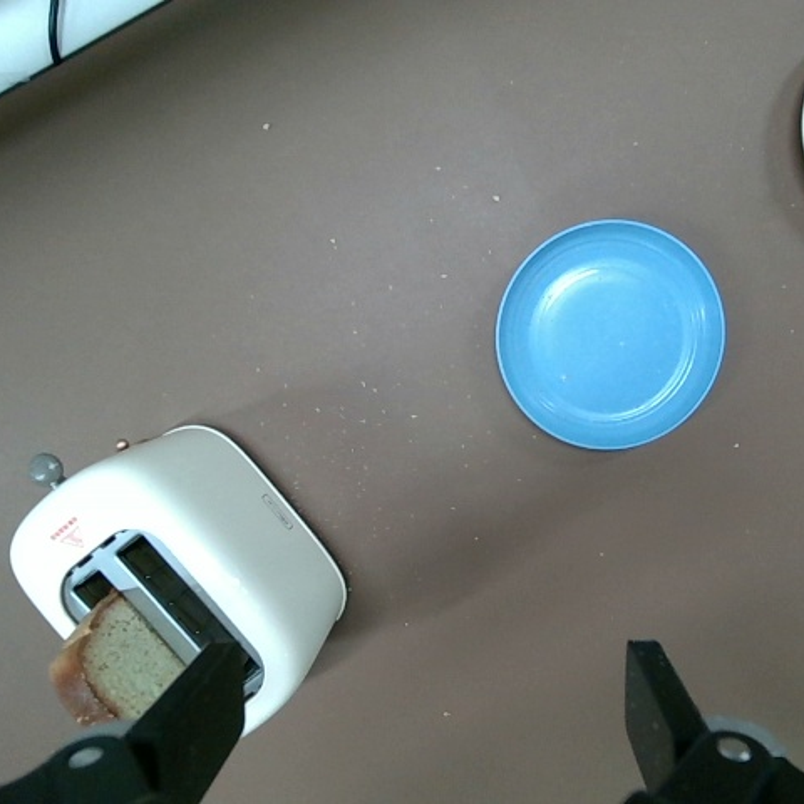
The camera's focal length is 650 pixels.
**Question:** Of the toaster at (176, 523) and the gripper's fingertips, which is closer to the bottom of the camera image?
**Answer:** The gripper's fingertips are nearer the bottom of the camera image than the toaster at (176, 523).

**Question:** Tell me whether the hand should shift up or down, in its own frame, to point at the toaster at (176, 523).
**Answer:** For pointing at the toaster at (176, 523), the required vertical shift in the end effector's frame is down.

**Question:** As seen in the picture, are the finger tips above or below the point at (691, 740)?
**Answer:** In the picture, the finger tips are above the point at (691, 740).

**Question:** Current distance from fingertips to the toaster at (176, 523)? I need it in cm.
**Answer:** From the end effector fingertips to the toaster at (176, 523) it is 34.5 cm.

